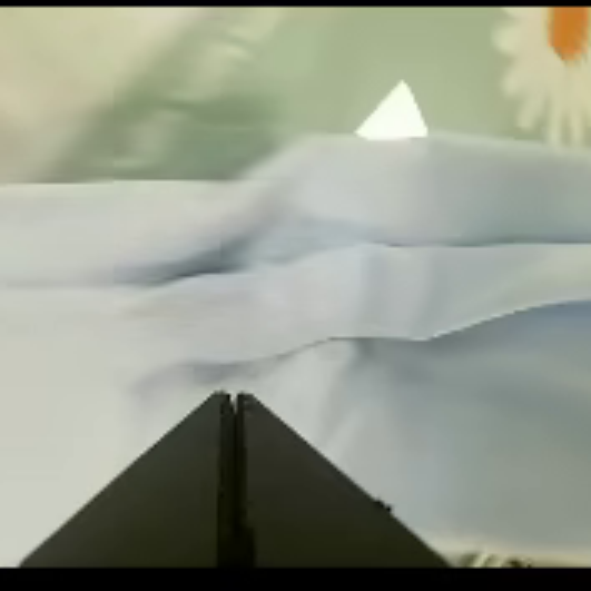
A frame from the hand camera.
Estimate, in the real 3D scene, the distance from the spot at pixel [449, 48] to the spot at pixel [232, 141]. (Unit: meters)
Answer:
approx 0.126 meters
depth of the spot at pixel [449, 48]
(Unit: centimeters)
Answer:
Maybe 36.5 centimeters.
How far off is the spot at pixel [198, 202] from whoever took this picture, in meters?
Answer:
I'd say 0.296 meters.
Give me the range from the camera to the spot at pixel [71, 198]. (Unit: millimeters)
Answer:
Estimated at 263 millimeters.
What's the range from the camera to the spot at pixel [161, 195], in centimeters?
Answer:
28.5 centimeters or so.
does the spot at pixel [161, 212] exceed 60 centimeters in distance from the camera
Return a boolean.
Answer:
False
